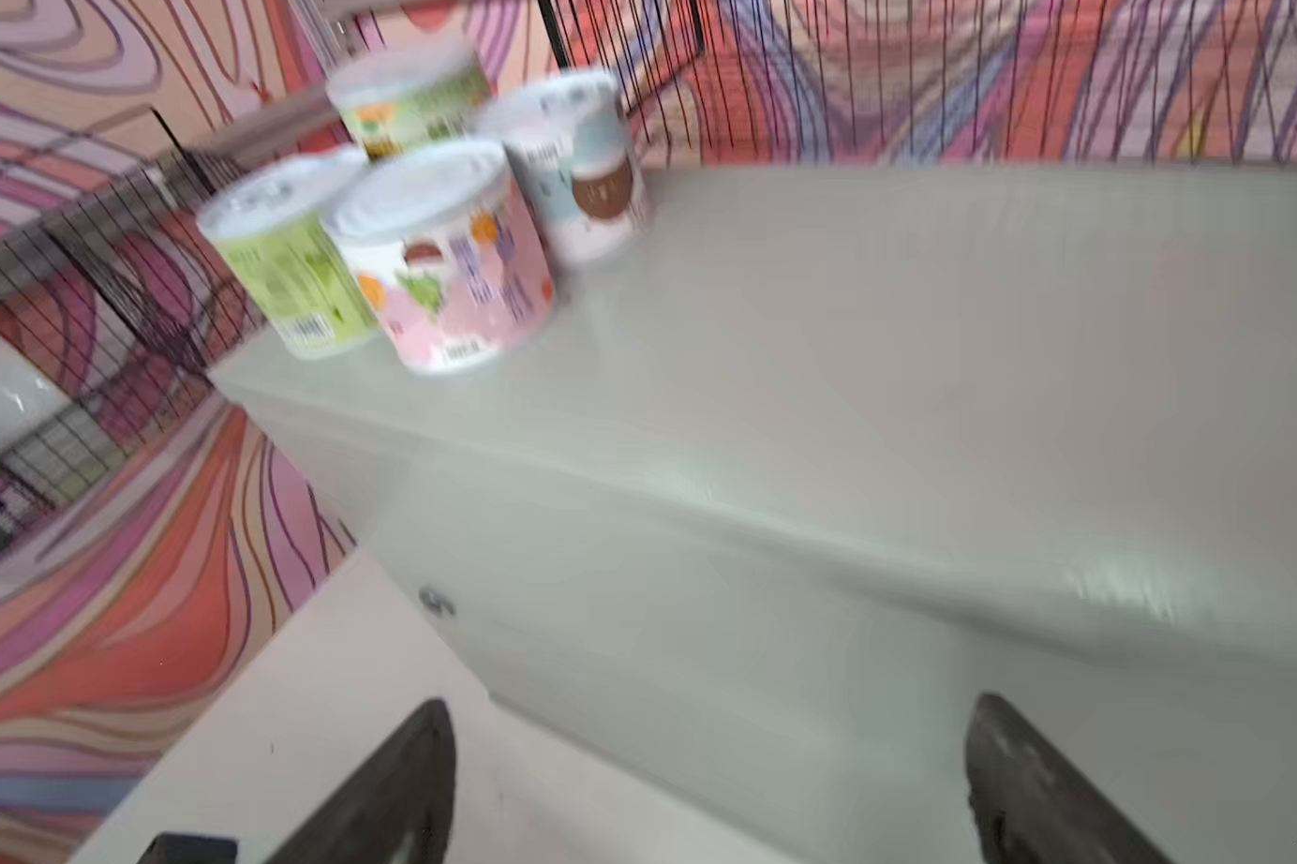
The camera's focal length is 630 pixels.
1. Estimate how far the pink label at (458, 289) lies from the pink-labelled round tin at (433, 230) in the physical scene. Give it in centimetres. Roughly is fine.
Looks like 2 cm.
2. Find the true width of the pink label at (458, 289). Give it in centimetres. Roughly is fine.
I'd say 7 cm.
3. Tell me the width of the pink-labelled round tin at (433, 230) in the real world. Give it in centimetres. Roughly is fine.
I'd estimate 7 cm.
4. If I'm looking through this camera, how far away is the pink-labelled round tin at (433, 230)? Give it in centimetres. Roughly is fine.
Somewhere near 23 cm.
